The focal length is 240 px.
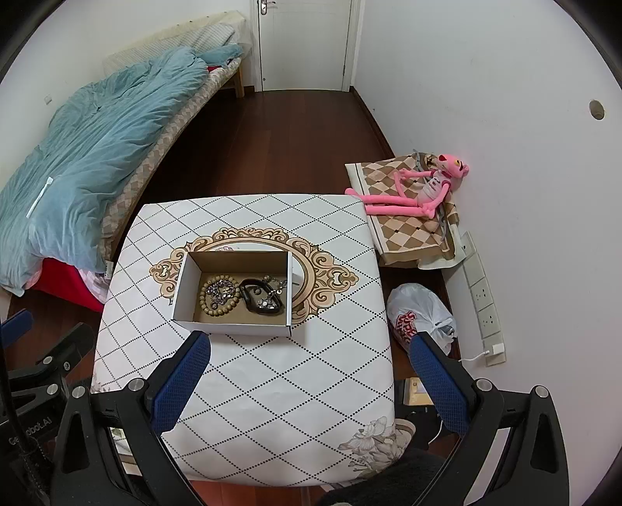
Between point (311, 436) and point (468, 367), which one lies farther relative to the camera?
point (468, 367)

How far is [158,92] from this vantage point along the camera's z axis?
68.8 cm

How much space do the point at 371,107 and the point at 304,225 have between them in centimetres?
158.7

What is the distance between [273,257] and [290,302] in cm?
8.9

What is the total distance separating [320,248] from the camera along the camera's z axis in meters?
0.460

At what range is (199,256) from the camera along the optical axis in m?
0.376

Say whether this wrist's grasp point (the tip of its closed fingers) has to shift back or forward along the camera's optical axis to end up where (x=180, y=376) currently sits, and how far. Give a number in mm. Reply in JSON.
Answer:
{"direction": "back", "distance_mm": 52}

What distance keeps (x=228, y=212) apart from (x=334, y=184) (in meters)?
0.829

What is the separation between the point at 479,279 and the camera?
0.620 m

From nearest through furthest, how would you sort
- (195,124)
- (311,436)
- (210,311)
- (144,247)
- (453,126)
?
(311,436)
(210,311)
(144,247)
(453,126)
(195,124)

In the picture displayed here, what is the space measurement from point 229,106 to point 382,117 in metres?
1.341

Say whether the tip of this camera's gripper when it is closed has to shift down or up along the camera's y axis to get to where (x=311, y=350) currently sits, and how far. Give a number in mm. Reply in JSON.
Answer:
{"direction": "down", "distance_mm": 100}

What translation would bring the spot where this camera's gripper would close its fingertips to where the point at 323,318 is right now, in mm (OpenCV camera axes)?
(23, 52, 262)

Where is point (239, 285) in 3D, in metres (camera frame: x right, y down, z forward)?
(-0.114, 0.035, 0.381)

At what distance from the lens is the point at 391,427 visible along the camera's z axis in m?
0.298

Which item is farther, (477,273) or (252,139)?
(252,139)

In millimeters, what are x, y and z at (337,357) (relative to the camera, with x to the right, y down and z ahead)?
(44, 147, 359)

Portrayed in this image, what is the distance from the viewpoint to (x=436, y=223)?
0.796 meters

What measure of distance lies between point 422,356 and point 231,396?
32.8cm

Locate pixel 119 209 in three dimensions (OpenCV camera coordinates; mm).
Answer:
(-563, -163, 534)

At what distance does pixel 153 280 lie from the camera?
41.1 cm

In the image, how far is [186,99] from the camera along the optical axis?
81.4 centimetres

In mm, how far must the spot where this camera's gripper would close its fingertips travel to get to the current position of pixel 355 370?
266

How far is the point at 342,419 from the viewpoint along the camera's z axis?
12.16 inches

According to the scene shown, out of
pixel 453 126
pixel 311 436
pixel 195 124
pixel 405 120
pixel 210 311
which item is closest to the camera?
pixel 311 436

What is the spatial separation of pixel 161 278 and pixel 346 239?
1.249ft
